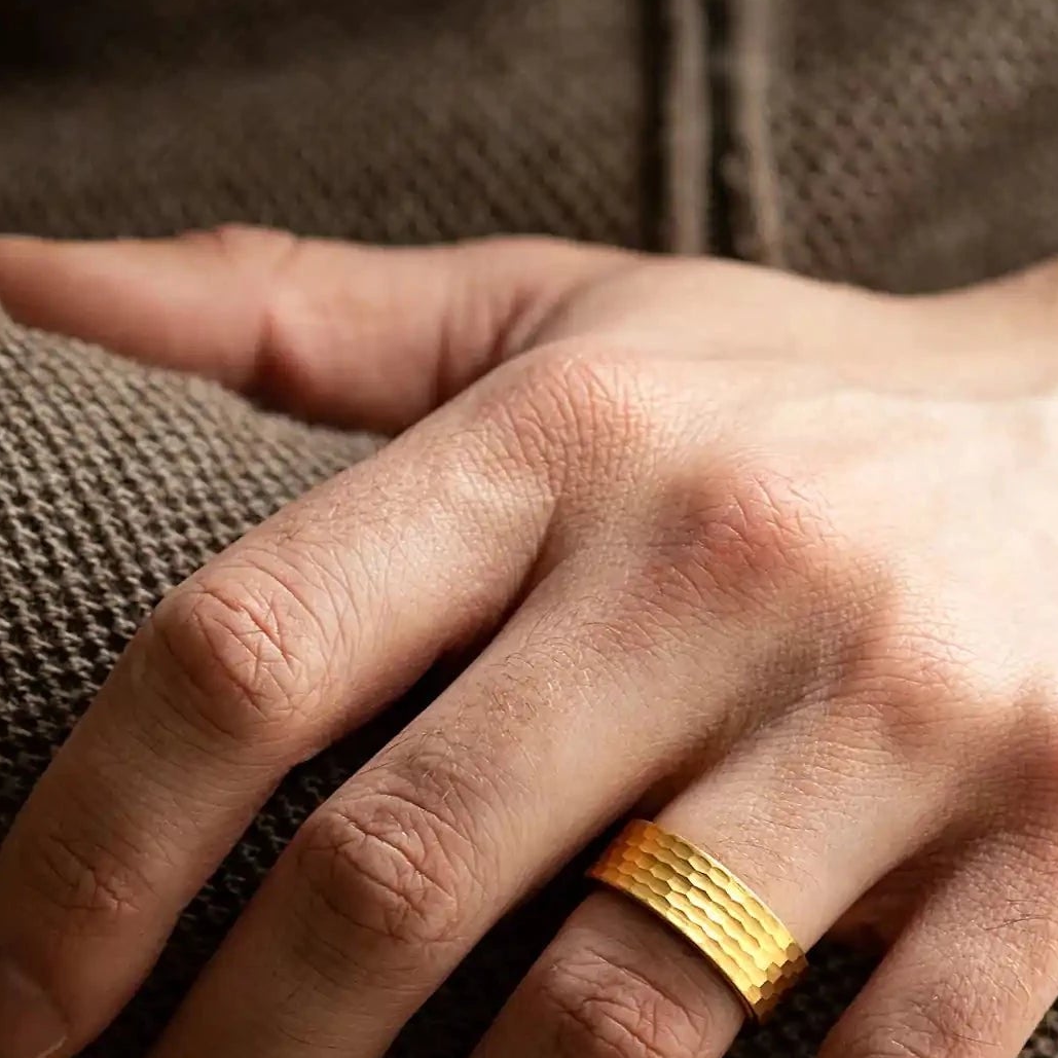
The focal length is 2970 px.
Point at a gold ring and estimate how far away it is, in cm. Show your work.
Pixel: (706, 911)
Edge pixels: (617, 833), (791, 986)
Span in pixels = sqrt((791 - 617)^2 + (986 - 833)^2) = 232 px
True span: about 2.1 cm
Depth = focal length * true span / span in pixels = 2970 * 2.1 / 232 = 26.9 cm
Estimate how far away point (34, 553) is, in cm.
27.3
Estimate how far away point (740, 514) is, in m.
0.282
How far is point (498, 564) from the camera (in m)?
0.279
